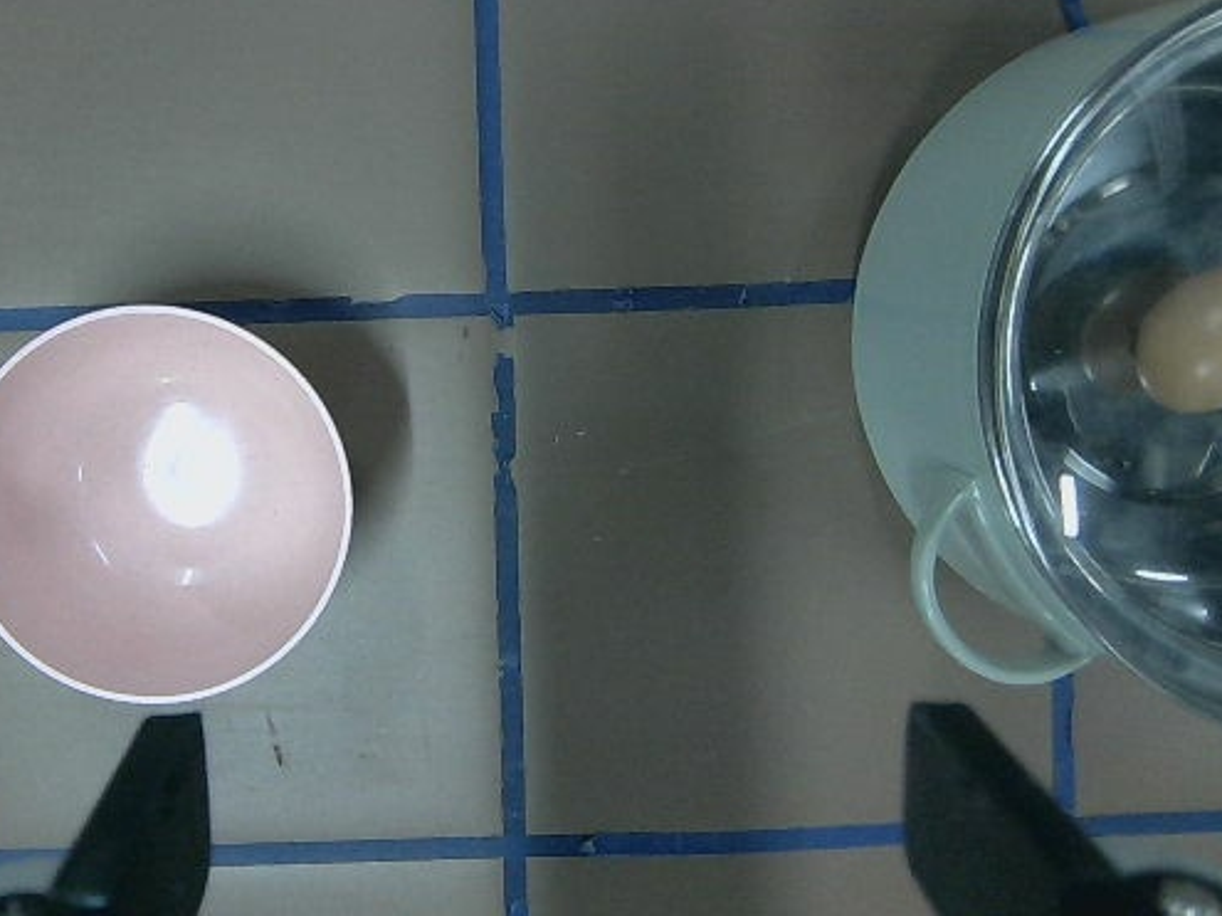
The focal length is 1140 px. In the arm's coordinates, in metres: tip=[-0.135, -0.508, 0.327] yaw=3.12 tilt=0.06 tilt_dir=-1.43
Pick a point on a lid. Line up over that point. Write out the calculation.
Lid: at (1112, 334)
Going straight down, the gripper lands at: (495, 424)
Gap right in the image ≈ 0.222 m
Gap up in the image ≈ 0.041 m
Image right, in the arm's axes = (cos(yaw), sin(yaw)) = (cos(3.12), sin(3.12)) = (-1.000, 0.022)
Image up, in the arm's axes = (-sin(yaw), cos(yaw)) = (-0.022, -1.000)
Move = gap right × image right + gap up × image up = 0.222 × (-1.000, 0.022) + 0.041 × (-0.022, -1.000) = (-0.223, -0.036) m
Goal = tip + move = (-0.135, -0.508) + (-0.223, -0.036) = (-0.358, -0.544) m
Length of the move = √((-0.223)² + (-0.036)²) = 0.226 m
Lined up before the move (within 0.02 m)? 0.226 ≥ 0.02, so no
